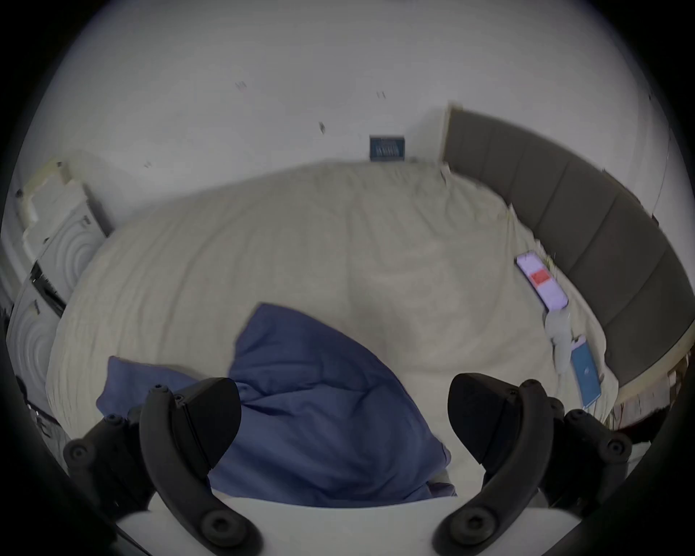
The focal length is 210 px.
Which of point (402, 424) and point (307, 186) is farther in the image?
point (307, 186)

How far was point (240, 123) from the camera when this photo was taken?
0.67 meters

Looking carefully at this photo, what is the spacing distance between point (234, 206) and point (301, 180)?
25.7cm

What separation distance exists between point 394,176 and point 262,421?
2.528 feet

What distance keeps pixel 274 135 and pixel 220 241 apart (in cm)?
62.3

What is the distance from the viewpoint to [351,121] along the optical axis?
2.478ft

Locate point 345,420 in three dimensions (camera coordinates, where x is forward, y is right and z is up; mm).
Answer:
(215, -3, -175)

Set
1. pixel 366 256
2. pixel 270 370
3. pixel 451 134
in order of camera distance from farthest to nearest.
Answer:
pixel 451 134
pixel 366 256
pixel 270 370

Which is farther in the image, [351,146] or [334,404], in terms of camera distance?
[351,146]

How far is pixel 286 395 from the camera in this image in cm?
22.9

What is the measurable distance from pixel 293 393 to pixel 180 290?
35.3 cm

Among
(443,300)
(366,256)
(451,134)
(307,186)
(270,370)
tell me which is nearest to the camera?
(270,370)

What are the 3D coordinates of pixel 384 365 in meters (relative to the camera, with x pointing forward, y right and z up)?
(0.265, 0.051, -0.120)

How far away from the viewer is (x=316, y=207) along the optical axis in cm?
54.2

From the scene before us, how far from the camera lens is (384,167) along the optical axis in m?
0.75

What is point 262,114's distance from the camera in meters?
0.67

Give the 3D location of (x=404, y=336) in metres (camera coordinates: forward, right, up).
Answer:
(0.299, 0.086, -0.088)

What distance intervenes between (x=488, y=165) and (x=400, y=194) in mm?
361

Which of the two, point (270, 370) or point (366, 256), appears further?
point (366, 256)

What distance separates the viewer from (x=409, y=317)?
318 mm

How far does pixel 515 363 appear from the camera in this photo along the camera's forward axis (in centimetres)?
24.4

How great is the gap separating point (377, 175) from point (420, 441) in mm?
757

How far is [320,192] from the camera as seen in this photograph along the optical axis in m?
0.61
